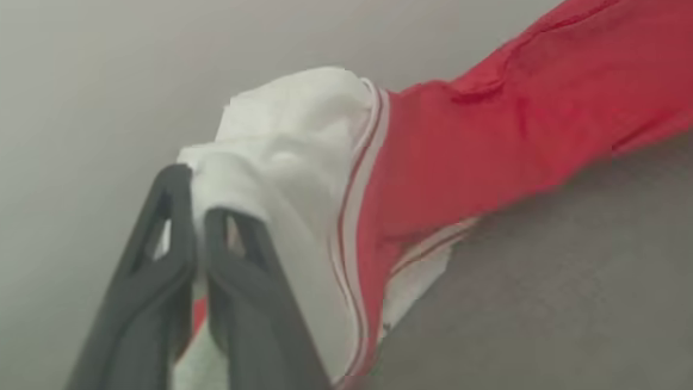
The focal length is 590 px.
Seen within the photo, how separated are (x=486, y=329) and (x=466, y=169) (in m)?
0.067

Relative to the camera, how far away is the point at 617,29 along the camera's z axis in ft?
0.884

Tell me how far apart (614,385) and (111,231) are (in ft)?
1.098

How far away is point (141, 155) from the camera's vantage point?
40.1 cm

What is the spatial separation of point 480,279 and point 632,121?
9.8 centimetres

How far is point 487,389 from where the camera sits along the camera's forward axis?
24.3 centimetres

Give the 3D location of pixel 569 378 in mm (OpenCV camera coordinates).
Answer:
(82, 68, 244)

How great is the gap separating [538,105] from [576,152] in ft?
0.089

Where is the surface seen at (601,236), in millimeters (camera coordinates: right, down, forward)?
(115, 18, 297)

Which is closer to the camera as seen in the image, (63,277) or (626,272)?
(626,272)

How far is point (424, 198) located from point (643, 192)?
13.0 centimetres

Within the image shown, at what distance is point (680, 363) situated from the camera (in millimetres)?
244

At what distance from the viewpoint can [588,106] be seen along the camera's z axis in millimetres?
279

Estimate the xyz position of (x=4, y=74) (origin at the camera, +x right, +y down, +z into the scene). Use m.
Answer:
(-0.210, -0.074, 0.325)

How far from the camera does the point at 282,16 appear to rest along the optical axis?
0.388m

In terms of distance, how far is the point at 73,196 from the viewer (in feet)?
1.302

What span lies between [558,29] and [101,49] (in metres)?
0.257

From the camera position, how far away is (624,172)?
12.92 inches

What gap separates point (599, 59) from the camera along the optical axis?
274mm
